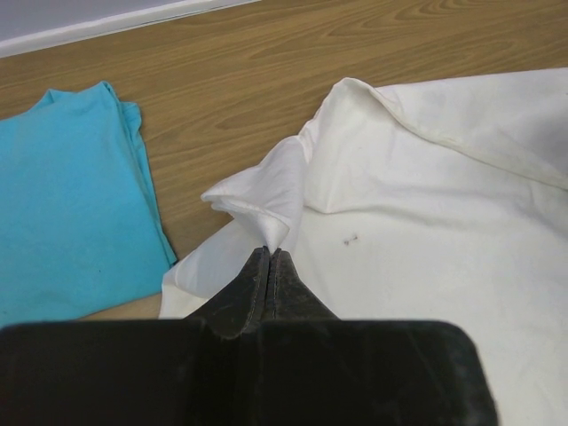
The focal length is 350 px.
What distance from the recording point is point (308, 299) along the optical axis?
0.090 m

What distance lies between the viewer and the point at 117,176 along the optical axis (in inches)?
12.44

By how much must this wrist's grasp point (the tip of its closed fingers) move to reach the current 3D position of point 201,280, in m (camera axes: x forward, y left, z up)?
(0.148, 0.067, -0.037)

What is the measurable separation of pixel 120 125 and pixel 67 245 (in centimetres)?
11.9

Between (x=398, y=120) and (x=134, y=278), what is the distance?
0.318m

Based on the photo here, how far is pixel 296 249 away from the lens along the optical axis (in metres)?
0.344

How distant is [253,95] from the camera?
0.378 metres

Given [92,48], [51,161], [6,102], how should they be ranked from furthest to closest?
1. [92,48]
2. [6,102]
3. [51,161]

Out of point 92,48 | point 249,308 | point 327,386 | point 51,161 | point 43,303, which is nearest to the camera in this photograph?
point 327,386

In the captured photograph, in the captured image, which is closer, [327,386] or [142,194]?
[327,386]

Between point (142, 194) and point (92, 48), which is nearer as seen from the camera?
point (142, 194)

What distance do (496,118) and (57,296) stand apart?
1.615 feet

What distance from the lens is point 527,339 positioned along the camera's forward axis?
1.157 feet

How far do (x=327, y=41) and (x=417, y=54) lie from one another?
0.365 ft

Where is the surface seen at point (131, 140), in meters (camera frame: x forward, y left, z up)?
(0.339, 0.152, 0.076)

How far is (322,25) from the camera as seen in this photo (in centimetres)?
40.8

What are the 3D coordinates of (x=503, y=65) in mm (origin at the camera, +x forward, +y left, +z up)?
(425, -269, 189)

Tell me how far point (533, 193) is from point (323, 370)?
45.5 cm

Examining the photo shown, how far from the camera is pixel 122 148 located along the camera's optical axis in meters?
0.319

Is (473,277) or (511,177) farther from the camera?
(511,177)

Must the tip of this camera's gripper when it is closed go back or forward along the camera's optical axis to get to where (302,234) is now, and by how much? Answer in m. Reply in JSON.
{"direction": "forward", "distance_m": 0.199}

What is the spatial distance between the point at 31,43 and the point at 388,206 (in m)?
0.415

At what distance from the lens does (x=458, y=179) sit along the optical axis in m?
0.381

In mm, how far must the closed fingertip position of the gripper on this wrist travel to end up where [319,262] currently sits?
201

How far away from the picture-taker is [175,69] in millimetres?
374

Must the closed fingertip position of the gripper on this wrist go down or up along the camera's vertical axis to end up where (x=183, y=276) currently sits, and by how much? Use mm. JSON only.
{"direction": "down", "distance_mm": 34}

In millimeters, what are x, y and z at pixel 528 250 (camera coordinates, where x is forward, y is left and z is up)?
(373, -263, -36)
